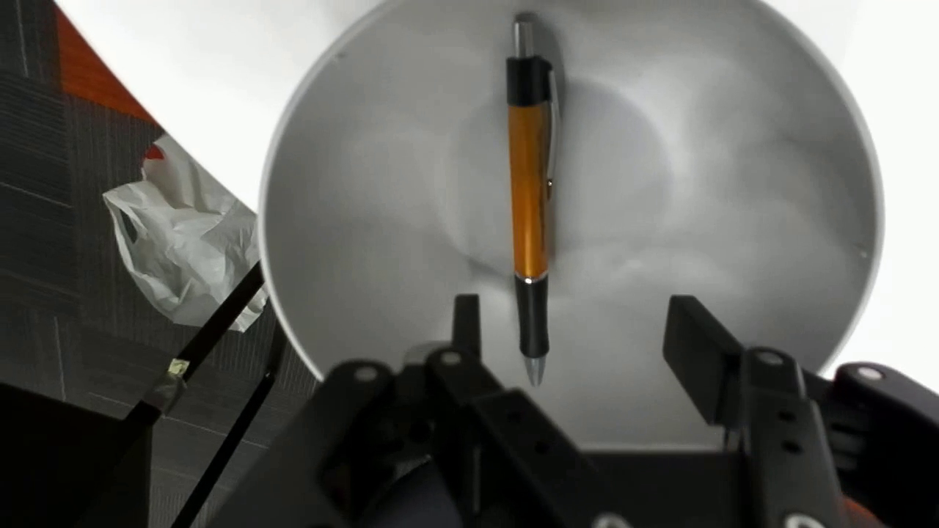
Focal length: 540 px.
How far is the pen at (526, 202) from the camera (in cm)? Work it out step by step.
Actual span ≈ 1.4 cm
Edges: (510, 203), (548, 202)
Span in pixels = sqrt((548 - 510)^2 + (203 - 202)^2) = 38 px
Distance from the camera = focal length * actual span / span in pixels = 540 * 1.4 / 38 = 19.9 cm
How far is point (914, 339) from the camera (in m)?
0.228
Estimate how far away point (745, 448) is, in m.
0.089
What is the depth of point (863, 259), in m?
0.145
